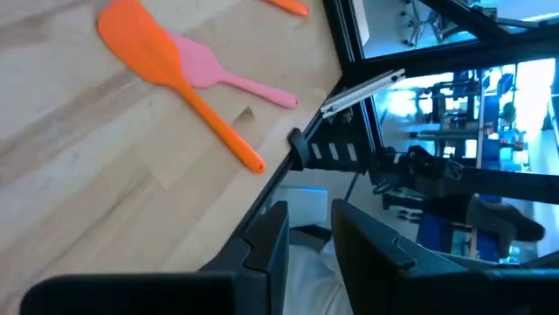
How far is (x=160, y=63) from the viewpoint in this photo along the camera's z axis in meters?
0.22

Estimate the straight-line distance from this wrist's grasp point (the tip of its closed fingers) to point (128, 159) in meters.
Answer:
0.16

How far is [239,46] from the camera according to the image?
30.0cm

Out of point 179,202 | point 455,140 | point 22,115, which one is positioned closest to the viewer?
point 22,115

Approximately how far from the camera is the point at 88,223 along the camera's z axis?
0.19m

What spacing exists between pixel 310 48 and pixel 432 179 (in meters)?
0.34

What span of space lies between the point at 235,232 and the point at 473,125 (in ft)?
11.93

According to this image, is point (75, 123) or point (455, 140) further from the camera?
point (455, 140)

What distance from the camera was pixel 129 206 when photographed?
21.3cm

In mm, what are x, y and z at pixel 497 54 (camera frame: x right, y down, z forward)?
(289, -141, 374)

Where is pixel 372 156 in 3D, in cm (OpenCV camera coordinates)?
(19.3, -0.9, 60.1)

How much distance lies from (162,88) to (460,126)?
12.159 ft

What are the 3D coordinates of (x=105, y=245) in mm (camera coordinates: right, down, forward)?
(-126, 60, 199)

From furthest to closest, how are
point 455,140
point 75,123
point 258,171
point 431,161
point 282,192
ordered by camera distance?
point 455,140
point 431,161
point 282,192
point 258,171
point 75,123

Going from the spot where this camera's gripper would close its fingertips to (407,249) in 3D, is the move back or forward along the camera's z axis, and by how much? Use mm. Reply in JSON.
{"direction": "back", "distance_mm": 44}

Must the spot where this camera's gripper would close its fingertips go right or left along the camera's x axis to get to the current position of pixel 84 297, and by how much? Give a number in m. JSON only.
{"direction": "left", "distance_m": 0.035}

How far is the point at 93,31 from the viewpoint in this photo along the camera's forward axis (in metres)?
0.19

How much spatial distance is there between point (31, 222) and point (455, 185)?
23.10 inches

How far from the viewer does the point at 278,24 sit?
1.158ft

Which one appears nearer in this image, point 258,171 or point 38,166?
point 38,166

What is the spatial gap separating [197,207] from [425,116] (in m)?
3.73

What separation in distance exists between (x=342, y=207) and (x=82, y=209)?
0.18 metres

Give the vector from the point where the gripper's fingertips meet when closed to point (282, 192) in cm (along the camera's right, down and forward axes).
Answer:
(-0.9, 2.3, 27.2)

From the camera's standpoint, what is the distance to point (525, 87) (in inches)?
118.63

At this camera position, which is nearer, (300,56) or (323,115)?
(300,56)

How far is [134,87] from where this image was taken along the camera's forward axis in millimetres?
213

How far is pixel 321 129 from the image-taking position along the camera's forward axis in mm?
615
